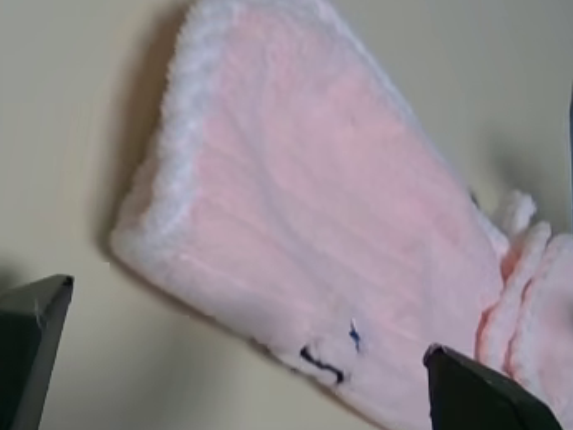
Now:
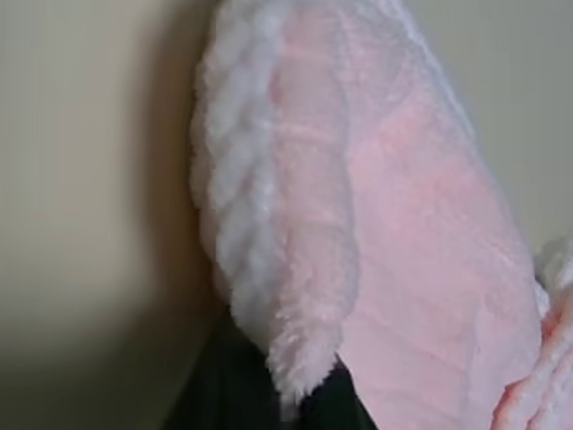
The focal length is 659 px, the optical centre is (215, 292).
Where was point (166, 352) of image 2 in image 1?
hidden
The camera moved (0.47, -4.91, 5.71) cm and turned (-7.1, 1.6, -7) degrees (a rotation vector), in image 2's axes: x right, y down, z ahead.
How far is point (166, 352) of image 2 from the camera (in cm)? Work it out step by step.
Match in image 1: hidden, so can't triangulate
Depth ≈ 15.5 cm
